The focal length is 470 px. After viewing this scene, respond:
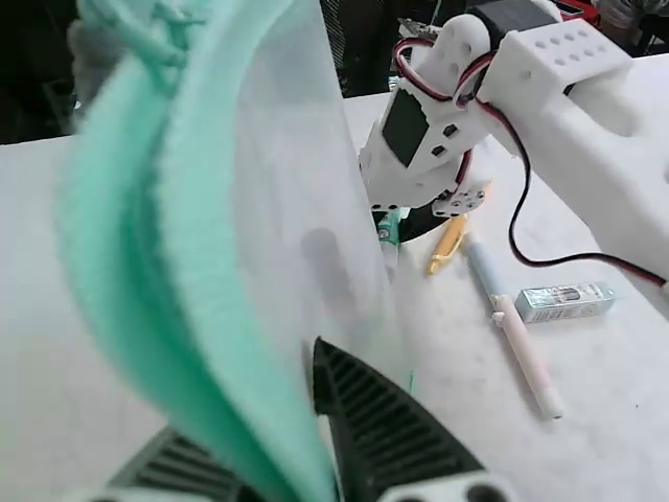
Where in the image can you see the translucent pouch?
[281,188]

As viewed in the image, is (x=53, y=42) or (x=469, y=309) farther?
(x=53, y=42)

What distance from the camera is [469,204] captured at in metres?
0.287

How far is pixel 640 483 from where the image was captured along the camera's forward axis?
231 millimetres

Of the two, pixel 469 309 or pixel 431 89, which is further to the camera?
pixel 469 309

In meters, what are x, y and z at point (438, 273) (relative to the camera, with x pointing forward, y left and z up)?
(0.327, -0.071, -0.014)

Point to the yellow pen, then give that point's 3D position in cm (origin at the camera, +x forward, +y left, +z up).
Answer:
[446,242], at (34.0, -8.0, 0.8)

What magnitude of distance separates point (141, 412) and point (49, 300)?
0.107m

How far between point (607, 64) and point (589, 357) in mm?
182

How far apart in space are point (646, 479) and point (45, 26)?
1.516m

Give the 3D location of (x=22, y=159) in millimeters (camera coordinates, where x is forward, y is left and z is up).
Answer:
(398, 264, 78)

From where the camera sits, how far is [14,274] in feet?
1.027

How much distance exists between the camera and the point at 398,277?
0.323m

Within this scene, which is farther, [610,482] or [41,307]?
[41,307]

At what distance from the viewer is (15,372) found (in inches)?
10.43

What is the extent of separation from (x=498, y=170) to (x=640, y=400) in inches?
8.60

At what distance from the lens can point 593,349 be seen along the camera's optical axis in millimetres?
287

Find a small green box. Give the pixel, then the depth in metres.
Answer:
(564, 302), 0.296 metres

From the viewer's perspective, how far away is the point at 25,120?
1.208 m

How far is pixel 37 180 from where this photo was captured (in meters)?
0.380
